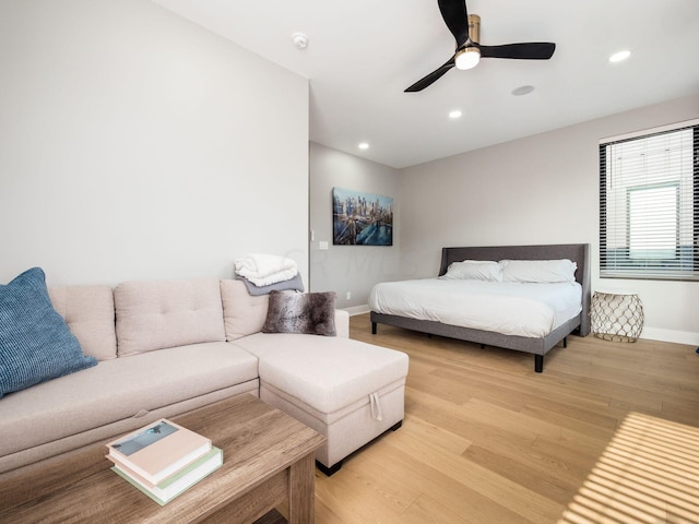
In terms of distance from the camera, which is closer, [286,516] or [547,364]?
[286,516]

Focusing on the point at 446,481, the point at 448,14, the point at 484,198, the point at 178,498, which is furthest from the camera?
the point at 484,198

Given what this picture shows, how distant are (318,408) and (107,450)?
0.74m

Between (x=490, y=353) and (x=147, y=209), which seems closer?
(x=147, y=209)

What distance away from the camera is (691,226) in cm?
321

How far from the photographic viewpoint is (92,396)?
121cm

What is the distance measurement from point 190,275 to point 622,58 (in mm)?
3989

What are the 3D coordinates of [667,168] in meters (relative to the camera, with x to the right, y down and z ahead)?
(3.56, -1.04, 3.35)

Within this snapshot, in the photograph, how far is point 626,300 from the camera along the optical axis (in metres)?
3.58

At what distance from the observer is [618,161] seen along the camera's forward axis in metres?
3.63

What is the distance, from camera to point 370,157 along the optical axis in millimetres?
5219

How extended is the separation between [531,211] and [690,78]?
1.87 metres

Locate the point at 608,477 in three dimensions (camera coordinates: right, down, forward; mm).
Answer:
(1181, 982, 1366)

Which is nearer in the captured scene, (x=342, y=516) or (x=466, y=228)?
(x=342, y=516)

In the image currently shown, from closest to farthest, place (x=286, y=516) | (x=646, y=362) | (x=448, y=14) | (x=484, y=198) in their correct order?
(x=286, y=516), (x=448, y=14), (x=646, y=362), (x=484, y=198)

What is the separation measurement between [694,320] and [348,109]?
4420 mm

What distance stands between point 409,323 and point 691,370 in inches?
95.1

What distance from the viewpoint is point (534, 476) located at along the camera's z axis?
1369 millimetres

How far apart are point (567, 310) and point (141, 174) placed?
3862mm

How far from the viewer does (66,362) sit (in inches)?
53.9

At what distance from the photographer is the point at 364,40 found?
239cm

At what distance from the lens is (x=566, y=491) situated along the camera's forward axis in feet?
4.19

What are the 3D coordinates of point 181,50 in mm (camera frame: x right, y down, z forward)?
(-1218, -1536, 2182)
